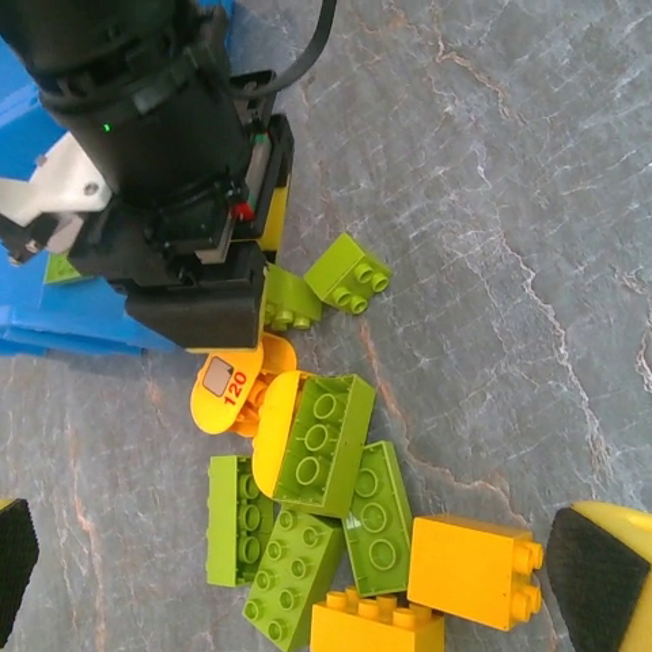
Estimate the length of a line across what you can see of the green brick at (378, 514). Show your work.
Real span ≈ 6.6 cm
Opposite edges: (378, 443), (378, 594)
Span in the image = 594 - 443 = 151 px
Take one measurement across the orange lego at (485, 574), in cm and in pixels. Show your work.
Real span ≈ 4.5 cm
Opposite edges: (412, 558), (531, 584)
Span in the image = sqrt((531 - 412)^2 + (584 - 558)^2) = 122 px
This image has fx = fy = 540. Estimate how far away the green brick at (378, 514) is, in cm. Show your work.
Depth = focal length * real span / span in the image = 540 * 6.6 / 151 = 23.6 cm
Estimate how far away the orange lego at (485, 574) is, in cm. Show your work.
Depth = focal length * real span / span in the image = 540 * 4.5 / 122 = 19.9 cm
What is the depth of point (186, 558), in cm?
32.4
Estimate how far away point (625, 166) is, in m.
0.225
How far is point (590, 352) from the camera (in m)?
0.217
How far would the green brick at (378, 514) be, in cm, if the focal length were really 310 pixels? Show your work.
Depth = focal length * real span / span in the image = 310 * 6.6 / 151 = 13.5 cm
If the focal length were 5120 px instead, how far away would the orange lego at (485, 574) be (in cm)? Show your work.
Depth = focal length * real span / span in the image = 5120 * 4.5 / 122 = 188.9 cm
